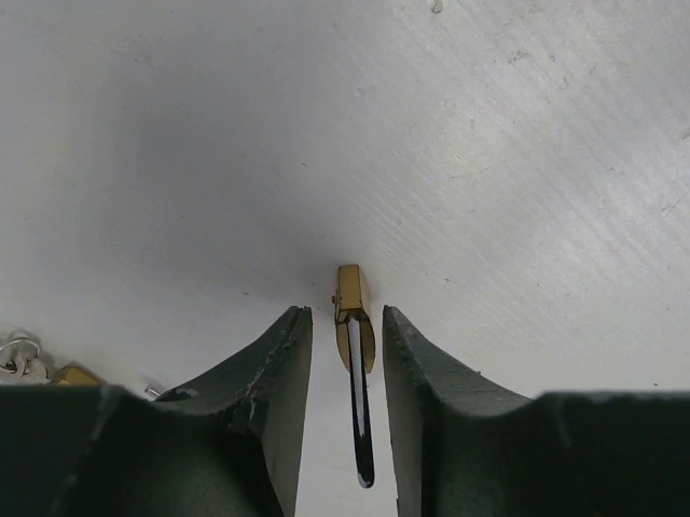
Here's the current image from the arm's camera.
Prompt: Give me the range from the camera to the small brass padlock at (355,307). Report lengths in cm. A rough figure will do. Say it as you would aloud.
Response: fourteen centimetres

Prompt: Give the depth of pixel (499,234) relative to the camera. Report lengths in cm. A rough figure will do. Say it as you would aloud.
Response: fifteen centimetres

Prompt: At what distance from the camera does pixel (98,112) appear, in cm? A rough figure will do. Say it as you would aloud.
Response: twelve centimetres

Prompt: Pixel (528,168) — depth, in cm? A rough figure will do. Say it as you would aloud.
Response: fourteen centimetres

